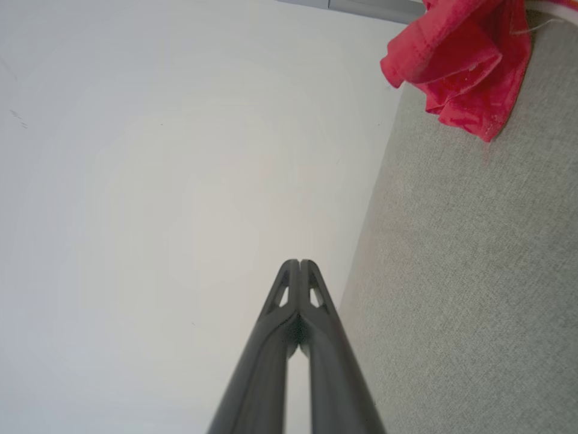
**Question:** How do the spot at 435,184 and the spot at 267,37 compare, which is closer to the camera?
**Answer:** spot at 435,184

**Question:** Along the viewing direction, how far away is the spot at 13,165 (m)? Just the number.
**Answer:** 0.568

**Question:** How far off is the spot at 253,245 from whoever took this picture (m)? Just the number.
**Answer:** 0.697

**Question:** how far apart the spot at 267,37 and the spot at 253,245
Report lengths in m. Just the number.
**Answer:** 0.413

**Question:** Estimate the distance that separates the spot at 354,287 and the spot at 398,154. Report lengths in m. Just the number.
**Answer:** 0.180

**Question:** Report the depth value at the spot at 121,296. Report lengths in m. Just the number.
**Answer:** 0.716

